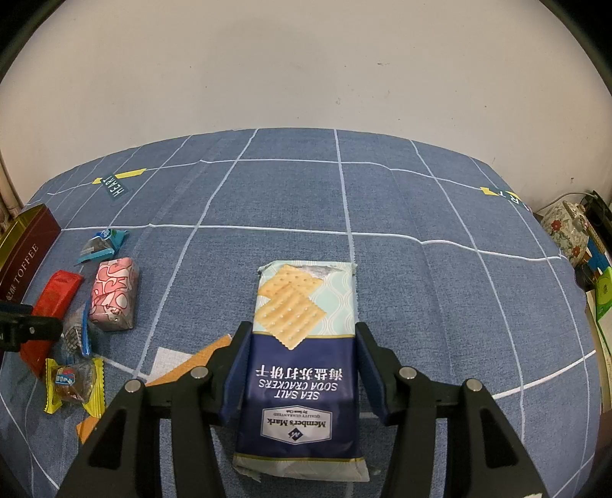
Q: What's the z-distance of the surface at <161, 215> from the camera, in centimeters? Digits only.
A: 19.9
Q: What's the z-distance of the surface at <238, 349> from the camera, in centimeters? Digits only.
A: 9.0
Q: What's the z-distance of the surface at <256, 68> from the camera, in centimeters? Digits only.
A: 26.4
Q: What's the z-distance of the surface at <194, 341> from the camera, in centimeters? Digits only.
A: 12.3
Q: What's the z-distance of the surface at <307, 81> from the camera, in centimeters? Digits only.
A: 28.0
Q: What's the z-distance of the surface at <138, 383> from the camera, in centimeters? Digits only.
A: 6.2
